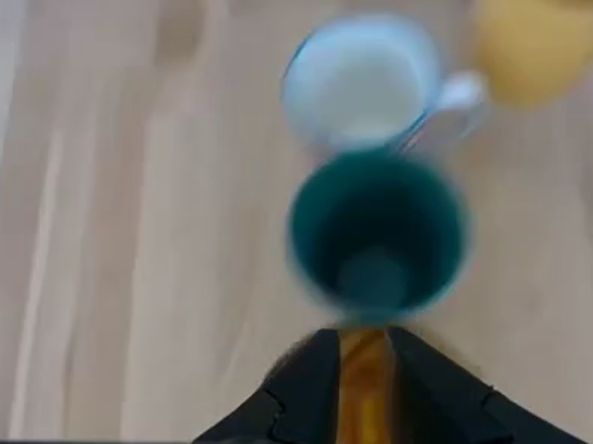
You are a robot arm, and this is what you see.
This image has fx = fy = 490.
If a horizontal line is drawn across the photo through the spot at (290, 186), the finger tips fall below it.
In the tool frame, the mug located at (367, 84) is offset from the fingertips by 0.019 meters to the right, 0.060 meters up and 0.208 meters forward.
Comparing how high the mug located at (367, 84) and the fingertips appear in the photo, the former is higher.
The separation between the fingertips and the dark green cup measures 0.212 meters.
